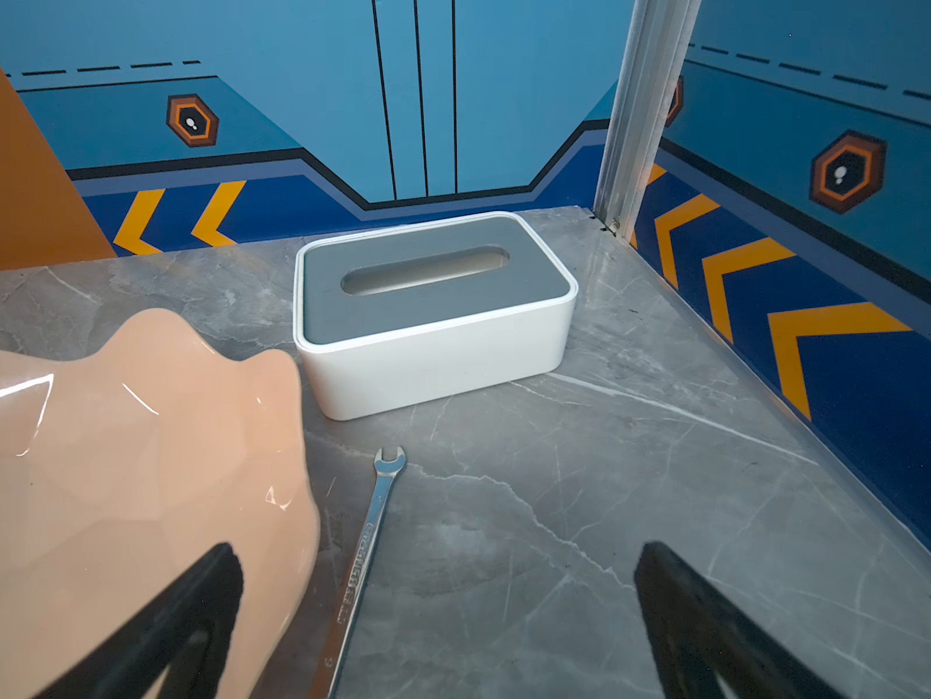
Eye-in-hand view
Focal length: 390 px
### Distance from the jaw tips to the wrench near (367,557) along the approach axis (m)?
0.067 m

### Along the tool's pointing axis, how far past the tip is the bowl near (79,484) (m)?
0.099 m

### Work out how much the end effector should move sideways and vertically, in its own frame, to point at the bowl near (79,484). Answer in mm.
Left 198 mm, down 76 mm

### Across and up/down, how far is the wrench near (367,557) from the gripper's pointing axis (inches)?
Left 1.4 in, down 3.6 in

